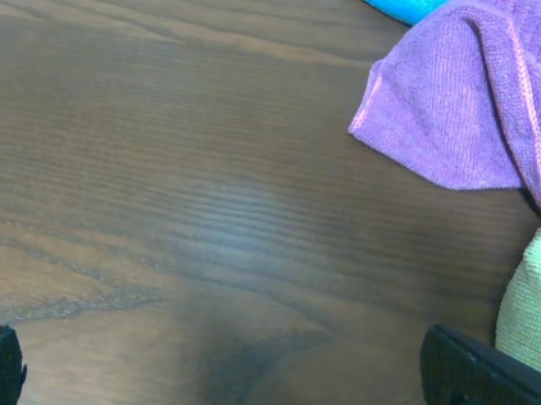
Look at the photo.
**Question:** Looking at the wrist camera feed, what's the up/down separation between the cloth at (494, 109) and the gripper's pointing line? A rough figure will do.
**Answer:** Approximately 3 cm up.

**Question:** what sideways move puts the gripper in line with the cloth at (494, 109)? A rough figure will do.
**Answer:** About 14 cm right.

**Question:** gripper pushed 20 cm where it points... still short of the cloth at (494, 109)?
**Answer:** no

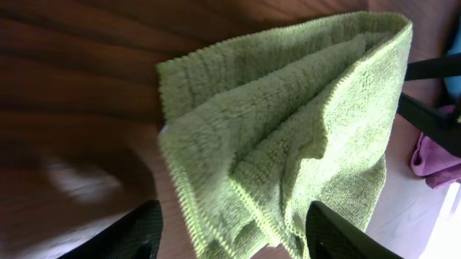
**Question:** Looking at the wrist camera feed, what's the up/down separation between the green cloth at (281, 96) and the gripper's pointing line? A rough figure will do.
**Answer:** Approximately 4 cm up.

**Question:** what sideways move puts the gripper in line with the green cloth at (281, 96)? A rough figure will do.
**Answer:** About 2 cm right.

